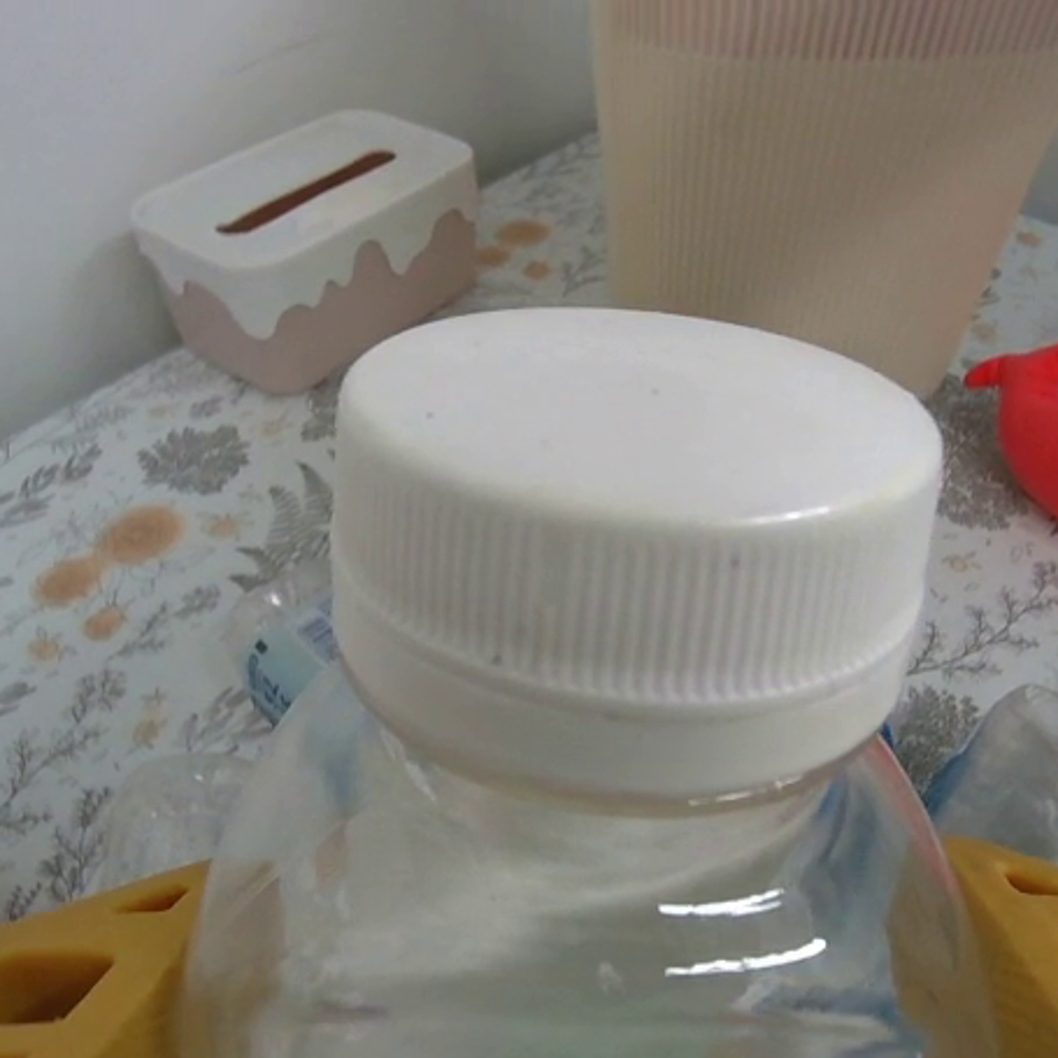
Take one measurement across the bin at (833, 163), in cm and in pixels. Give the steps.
Physical size ≈ 19.1 cm
Edges: (608, 197), (1024, 197)
Apparent size = 1024 - 608 = 416 px
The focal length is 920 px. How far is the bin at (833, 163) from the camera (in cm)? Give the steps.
Distance from the camera = focal length × physical size / apparent size = 920 × 19.1 / 416 = 42.2 cm
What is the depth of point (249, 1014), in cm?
6.5
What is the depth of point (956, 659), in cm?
40.9
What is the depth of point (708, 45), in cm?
37.6
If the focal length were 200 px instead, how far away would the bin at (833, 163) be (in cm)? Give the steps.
Distance from the camera = focal length × physical size / apparent size = 200 × 19.1 / 416 = 9.2 cm
